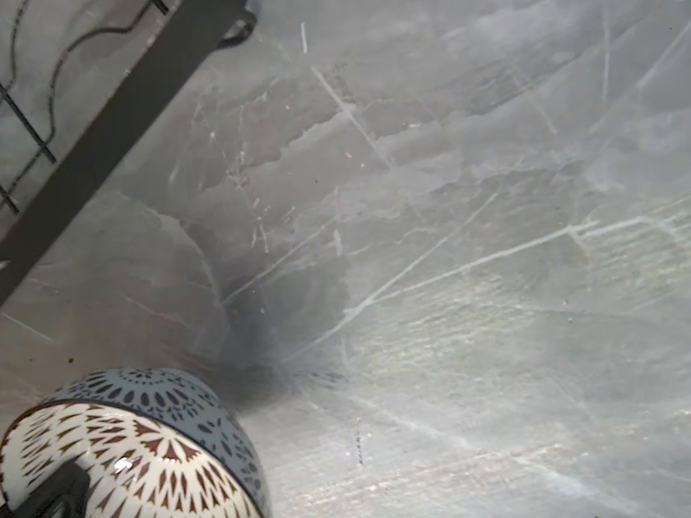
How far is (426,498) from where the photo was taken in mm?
276

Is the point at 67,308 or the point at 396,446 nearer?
the point at 396,446

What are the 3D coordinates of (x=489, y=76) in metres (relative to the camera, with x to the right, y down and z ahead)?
(0.050, -0.065, 0.229)

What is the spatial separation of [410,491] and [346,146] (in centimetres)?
15.1

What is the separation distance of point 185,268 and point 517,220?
0.149m

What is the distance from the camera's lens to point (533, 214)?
0.238m

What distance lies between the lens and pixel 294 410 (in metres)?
0.279

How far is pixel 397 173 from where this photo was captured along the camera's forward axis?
0.797 feet

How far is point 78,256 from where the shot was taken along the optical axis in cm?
28.5

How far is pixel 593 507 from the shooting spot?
262 millimetres

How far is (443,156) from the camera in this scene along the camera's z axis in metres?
0.239

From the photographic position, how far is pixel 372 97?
9.35 inches

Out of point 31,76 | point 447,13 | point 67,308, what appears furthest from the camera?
point 67,308

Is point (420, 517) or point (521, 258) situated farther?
point (420, 517)

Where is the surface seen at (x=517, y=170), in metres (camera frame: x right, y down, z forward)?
(0.061, -0.032, 0.235)

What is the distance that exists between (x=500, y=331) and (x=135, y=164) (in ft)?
0.594

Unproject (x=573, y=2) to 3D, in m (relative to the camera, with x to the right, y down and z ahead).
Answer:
(0.075, -0.084, 0.219)

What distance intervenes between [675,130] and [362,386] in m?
0.147

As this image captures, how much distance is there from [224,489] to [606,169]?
19.1 centimetres

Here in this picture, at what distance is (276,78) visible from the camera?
0.796ft

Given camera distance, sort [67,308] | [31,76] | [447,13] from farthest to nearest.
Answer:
[67,308], [31,76], [447,13]

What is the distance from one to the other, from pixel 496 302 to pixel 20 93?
240 mm

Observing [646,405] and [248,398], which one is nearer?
[646,405]
